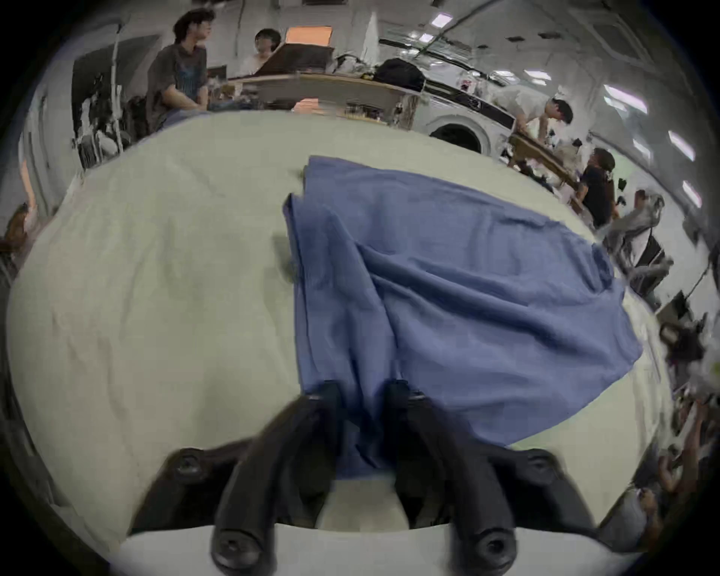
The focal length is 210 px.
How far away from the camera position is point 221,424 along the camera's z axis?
75 mm

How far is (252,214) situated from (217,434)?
0.159m

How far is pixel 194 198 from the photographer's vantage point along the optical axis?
16.0 cm

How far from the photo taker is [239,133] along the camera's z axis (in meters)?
0.304

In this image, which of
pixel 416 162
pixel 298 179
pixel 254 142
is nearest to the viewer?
pixel 298 179

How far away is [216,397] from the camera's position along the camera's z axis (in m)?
0.082

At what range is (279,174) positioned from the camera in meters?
0.207

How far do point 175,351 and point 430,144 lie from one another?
0.691 meters

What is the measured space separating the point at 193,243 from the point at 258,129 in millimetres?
376

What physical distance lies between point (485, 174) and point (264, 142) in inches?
19.88

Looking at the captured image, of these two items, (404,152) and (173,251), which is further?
(404,152)

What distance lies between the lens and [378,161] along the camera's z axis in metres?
0.286

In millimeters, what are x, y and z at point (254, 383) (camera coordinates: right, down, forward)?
(-52, 47, 91)

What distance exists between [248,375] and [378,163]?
0.307 meters

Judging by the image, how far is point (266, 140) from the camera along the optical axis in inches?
11.07

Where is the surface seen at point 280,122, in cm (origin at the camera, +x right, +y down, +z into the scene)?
(-19.4, -40.4, 39.3)

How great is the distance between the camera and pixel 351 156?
0.924 feet

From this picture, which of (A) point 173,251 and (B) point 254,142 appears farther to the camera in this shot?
(B) point 254,142

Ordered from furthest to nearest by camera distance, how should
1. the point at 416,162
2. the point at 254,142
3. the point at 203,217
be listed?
the point at 416,162 > the point at 254,142 > the point at 203,217

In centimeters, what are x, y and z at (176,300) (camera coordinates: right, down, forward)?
(-11.6, 0.7, 10.2)

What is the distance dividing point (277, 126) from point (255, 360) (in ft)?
1.595

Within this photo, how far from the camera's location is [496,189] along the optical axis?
37.2cm

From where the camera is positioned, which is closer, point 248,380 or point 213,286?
point 248,380
